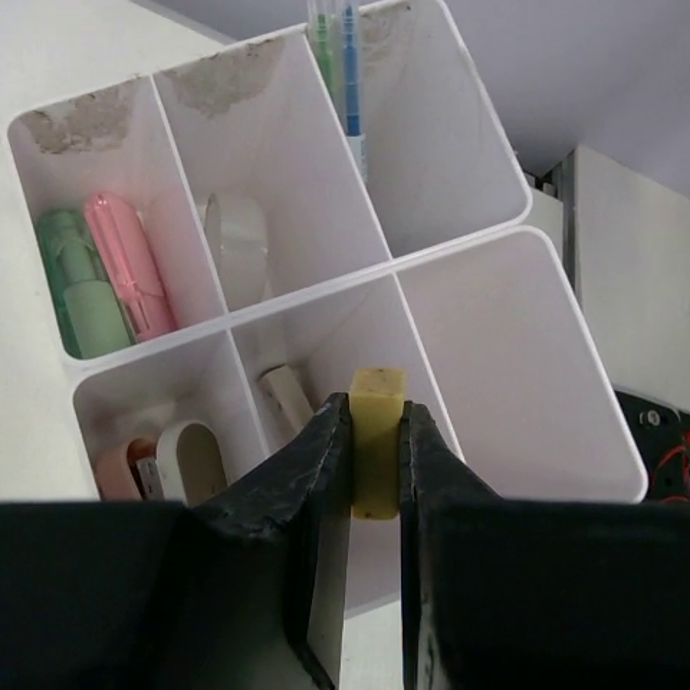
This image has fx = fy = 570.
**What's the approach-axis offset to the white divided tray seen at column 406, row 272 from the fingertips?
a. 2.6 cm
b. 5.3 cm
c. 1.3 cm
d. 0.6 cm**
b

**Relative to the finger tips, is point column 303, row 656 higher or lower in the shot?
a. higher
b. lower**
b

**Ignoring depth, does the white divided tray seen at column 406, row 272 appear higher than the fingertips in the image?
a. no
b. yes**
b

